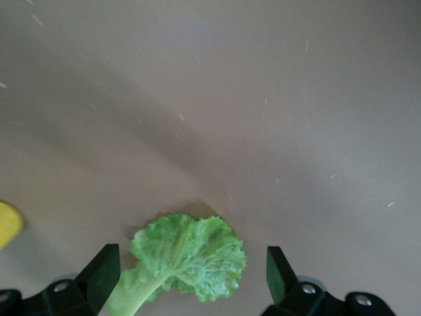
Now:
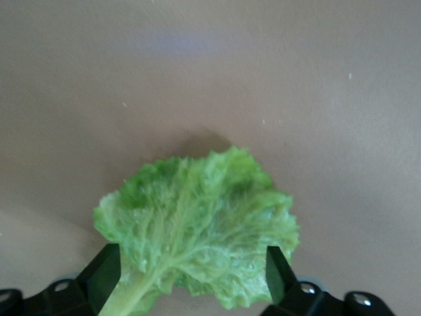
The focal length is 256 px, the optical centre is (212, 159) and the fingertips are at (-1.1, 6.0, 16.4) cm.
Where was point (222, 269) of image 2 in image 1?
[200, 278]
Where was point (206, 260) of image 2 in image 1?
[192, 272]
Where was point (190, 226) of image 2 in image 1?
[186, 253]
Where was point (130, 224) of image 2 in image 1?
[150, 249]
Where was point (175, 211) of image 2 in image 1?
[177, 244]
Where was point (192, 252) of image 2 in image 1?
[185, 268]
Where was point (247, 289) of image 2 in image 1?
[214, 290]
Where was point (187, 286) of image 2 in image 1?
[178, 287]
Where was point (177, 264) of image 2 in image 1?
[176, 274]
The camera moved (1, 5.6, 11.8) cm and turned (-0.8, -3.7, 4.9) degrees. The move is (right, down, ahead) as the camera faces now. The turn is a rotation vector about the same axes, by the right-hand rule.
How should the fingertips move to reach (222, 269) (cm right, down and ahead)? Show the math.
In image 1: (200, 278)
Lens distortion: small
With the camera's turn undone = (200, 278) rotated by (0.8, 3.7, -4.9) degrees = (227, 274)
Disparity in x = 227 - 222 = 5 px, too small to triangulate
Depth: about 15.4 cm
Right of the camera = (x - centre x) * depth / focal length = (222 - 212) * 15.4 / 256 = 0.6 cm
Down from the camera = (y - centre y) * depth / focal length = (269 - 159) * 15.4 / 256 = 6.6 cm
Offset = (right, down, depth) - fingertips = (0.6, 6.6, 15.4) - (-1.1, 6.0, 16.4) = (1.7, 0.6, -1.0) cm
Between the fingers? yes
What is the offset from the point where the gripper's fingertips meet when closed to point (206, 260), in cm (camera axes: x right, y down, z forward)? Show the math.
In image 1: (192, 272)
Lens distortion: small
With the camera's turn undone = (192, 272) rotated by (0.8, 3.7, -4.9) degrees = (218, 268)
Disparity in x = 218 - 206 = 12 px
Pixels from centre = 218 - 212 = 6 px
Depth = (focal length * move right - pixels from centre * move ahead) / disparity = (256 * 1 - 6 * 11.8) / 12 = (256 - 70.8) / 12 = 185.2 / 12 = 15.4 cm
Right of the camera = (x - centre x) * depth / focal length = (206 - 212) * 15.4 / 256 = -0.4 cm
Down from the camera = (y - centre y) * depth / focal length = (260 - 159) * 15.4 / 256 = 6.1 cm
Offset = (right, down, depth) - fingertips = (-0.4, 6.1, 15.4) - (-1.1, 6.0, 16.4) = (0.7, 0.1, -1.0) cm
Between the fingers? yes
